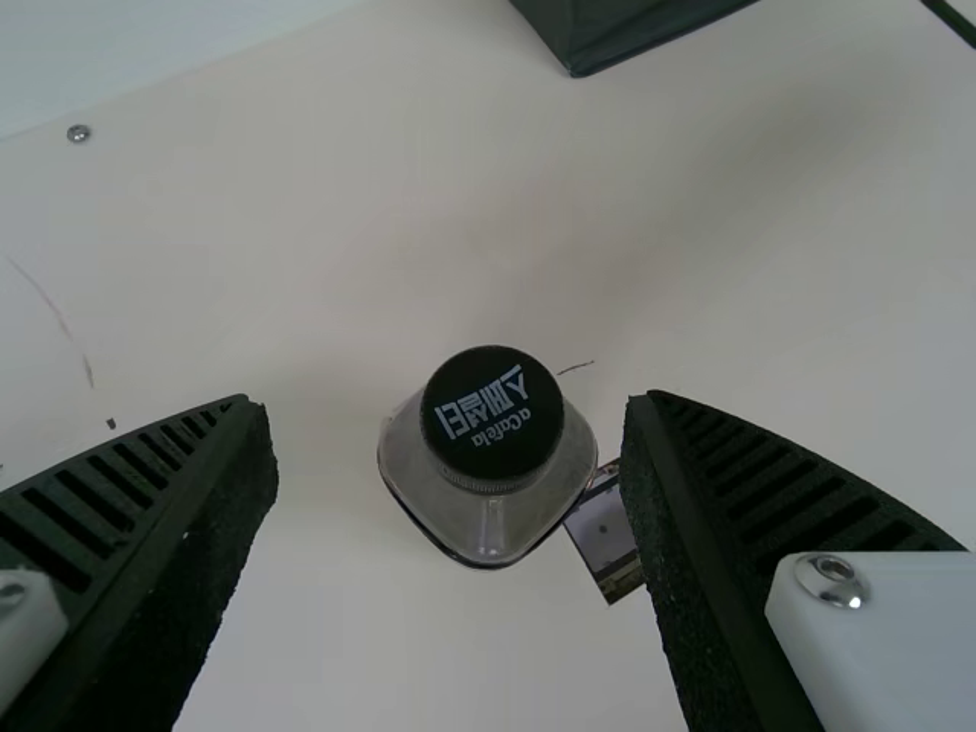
- How wide do my fingers need to spread to hold the black cap?
- about 3.8 centimeters
- Depth of the black cap from the viewer?
- about 16.0 centimeters
